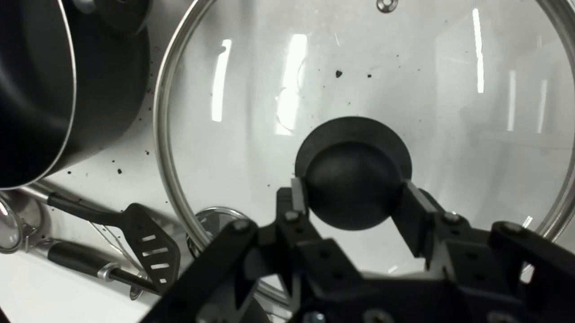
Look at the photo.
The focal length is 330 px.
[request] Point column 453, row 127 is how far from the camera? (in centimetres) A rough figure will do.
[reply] 28cm
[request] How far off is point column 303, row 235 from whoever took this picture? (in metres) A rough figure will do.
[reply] 0.11m
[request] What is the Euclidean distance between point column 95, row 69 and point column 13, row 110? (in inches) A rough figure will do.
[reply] 9in
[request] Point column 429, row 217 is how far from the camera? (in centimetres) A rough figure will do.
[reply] 13cm
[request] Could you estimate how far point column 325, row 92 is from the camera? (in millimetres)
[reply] 295mm
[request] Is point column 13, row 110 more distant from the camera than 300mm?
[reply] yes
